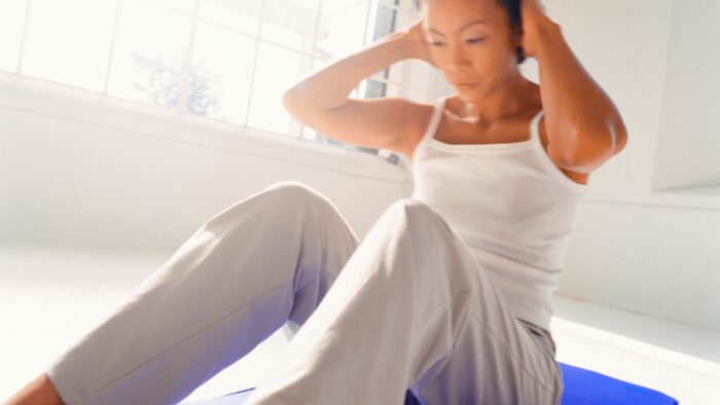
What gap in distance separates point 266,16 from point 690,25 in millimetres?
1596

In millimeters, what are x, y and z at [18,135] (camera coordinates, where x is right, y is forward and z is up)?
(-957, 1374, 188)

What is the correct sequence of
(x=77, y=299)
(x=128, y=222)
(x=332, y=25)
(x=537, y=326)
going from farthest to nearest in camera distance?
(x=332, y=25) > (x=128, y=222) > (x=77, y=299) > (x=537, y=326)

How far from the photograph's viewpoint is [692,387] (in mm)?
942

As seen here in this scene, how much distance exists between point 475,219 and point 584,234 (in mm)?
1423

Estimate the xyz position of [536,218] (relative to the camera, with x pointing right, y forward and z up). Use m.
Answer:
(0.23, 0.63, -0.02)

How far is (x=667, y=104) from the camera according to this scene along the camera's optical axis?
171 cm

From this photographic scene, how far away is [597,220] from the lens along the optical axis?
1.85 m

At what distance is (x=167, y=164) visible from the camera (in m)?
1.58

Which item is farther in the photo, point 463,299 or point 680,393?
point 680,393

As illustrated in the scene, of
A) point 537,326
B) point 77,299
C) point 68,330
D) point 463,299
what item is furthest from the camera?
point 77,299

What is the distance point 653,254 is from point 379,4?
1570 mm

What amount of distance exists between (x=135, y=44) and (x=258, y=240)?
57.7 inches

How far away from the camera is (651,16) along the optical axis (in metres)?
1.79

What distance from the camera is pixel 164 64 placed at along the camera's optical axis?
1797 mm

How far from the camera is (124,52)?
1.71 m

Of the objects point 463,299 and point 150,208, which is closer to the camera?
point 463,299

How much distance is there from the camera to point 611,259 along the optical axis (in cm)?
179

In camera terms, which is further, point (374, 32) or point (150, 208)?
point (374, 32)

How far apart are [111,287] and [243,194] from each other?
2.32 feet

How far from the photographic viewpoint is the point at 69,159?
4.72 ft

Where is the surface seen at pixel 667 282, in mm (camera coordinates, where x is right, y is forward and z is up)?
(1016, 1626, -264)

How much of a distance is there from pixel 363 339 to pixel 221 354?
231 mm
